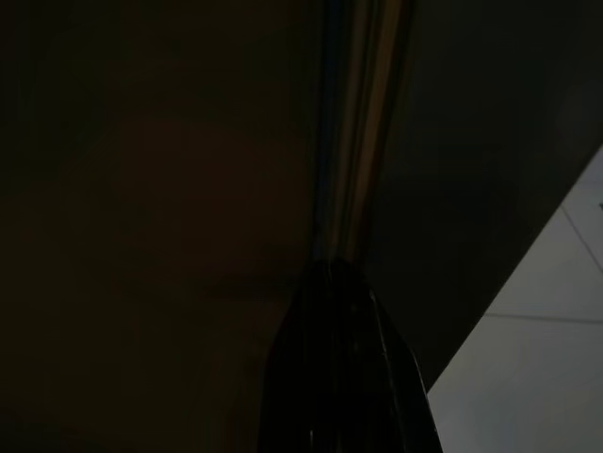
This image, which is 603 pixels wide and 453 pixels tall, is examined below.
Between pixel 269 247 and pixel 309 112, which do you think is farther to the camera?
pixel 269 247

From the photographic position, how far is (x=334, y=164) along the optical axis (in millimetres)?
83

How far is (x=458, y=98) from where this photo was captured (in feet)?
0.243

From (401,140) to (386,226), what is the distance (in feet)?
0.083

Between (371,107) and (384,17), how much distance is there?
16mm

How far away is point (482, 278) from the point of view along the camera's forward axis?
10.7 centimetres

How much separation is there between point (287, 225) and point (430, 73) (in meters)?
0.048

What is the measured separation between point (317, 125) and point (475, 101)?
3.2 centimetres

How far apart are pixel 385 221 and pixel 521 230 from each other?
0.035 meters

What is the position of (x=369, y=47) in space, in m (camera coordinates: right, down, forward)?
(0.012, -0.031, 0.066)

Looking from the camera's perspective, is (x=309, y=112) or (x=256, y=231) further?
(x=256, y=231)

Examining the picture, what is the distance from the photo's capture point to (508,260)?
0.101 metres

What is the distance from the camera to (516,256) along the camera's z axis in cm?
10.0

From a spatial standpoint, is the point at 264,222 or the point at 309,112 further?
the point at 264,222

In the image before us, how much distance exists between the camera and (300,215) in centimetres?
9.5

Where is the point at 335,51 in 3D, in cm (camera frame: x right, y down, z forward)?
(0.6, -3.0, 6.7)

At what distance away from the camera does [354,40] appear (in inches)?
2.54

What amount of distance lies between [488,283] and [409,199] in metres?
0.039

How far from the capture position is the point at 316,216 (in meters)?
0.092

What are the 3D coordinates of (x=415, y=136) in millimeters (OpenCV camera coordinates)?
(24, -18, 80)

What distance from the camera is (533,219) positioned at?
93mm
